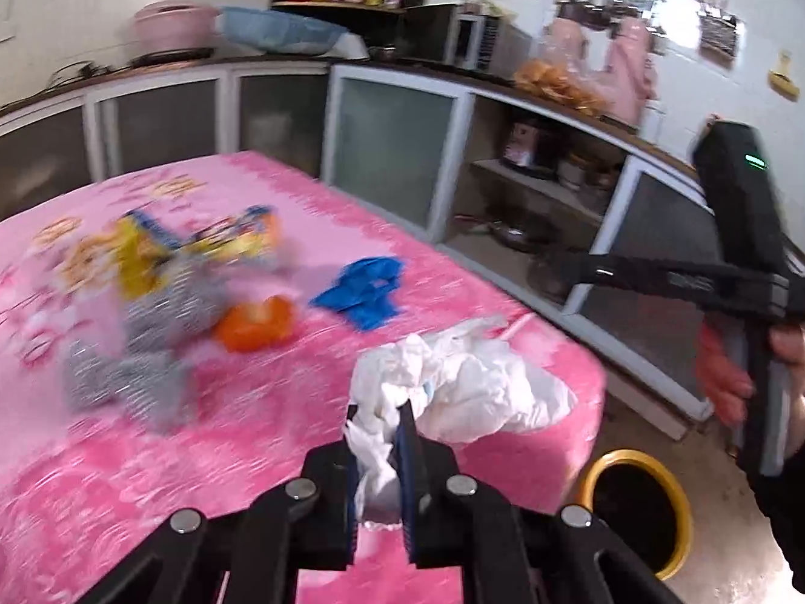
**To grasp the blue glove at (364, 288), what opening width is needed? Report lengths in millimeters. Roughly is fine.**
74 millimetres

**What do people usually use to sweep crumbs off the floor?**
A broom and dustpan

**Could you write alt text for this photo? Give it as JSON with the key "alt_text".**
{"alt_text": "A gripper holds a crumpled white item over a table scattered with crumpled colourful litter, with cabinets behind."}

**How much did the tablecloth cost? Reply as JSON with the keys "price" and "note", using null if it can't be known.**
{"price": null, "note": "The photo can't tell what the tablecloth cost."}

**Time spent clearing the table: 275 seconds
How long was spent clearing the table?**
275 seconds

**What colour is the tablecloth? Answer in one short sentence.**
The tablecloth is pink.

